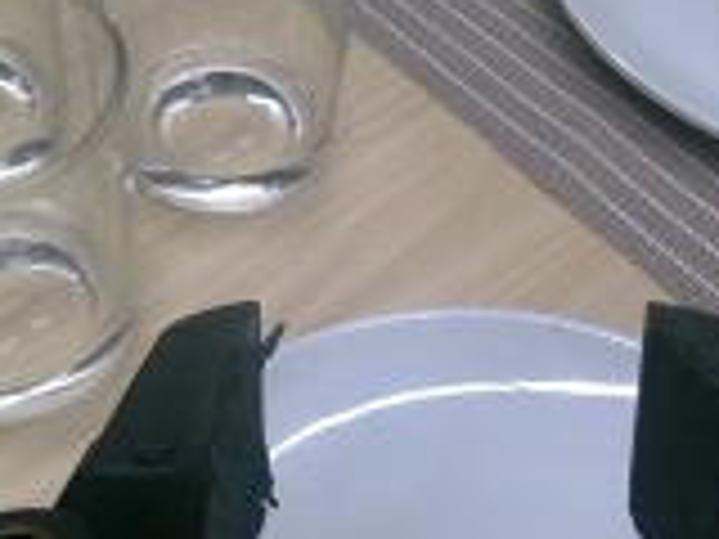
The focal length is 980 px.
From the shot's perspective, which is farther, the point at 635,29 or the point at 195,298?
the point at 635,29

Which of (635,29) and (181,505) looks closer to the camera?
(181,505)

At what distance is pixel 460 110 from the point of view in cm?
32.6

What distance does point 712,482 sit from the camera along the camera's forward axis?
0.282 ft

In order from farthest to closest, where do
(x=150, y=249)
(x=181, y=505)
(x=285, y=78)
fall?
(x=150, y=249)
(x=285, y=78)
(x=181, y=505)

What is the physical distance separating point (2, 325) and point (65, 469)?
1.80 inches

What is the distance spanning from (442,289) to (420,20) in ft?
0.39

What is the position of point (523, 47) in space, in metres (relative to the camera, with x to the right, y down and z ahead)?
(0.058, -0.078, 0.349)

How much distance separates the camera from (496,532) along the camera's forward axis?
226 millimetres

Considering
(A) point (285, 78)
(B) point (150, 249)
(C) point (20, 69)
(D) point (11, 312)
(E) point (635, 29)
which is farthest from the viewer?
(E) point (635, 29)

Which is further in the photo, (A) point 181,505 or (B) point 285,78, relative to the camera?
(B) point 285,78

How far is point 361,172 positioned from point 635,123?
97 millimetres

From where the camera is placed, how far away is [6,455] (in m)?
0.23

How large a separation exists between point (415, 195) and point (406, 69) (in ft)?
0.19

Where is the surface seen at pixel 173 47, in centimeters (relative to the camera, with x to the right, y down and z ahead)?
(-4.5, -5.3, 23.9)

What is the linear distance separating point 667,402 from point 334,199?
206mm

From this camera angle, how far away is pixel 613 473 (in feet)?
0.77

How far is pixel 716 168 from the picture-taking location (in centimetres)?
32.0

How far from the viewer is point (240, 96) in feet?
0.82

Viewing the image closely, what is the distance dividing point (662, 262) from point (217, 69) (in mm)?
143

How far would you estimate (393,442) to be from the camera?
9.22 inches

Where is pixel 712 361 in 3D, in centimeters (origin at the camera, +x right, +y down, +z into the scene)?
(3.3, 0.9, 8.9)

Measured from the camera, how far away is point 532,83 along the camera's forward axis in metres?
0.34
